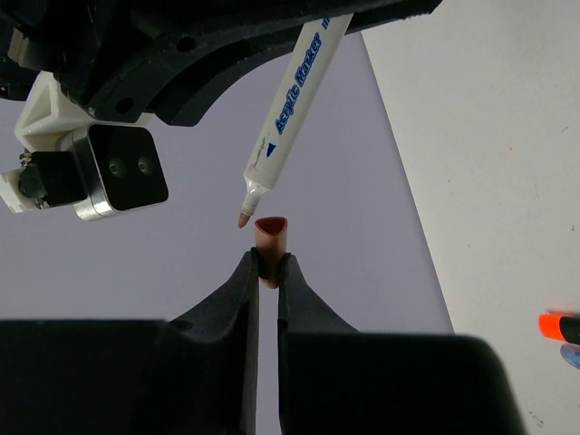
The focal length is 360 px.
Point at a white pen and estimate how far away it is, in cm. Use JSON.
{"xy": [319, 40], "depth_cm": 11.0}
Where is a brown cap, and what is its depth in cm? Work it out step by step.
Position in the image: (270, 230)
Endpoints: (257, 252), (285, 252)
Span in pixels = 285 - 257 = 28 px
True span ≈ 1.1 cm
Distance = focal length × true span / span in pixels = 360 × 1.1 / 28 = 14.1 cm
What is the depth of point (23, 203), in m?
0.151
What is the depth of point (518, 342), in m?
0.465
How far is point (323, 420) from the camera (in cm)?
3.0
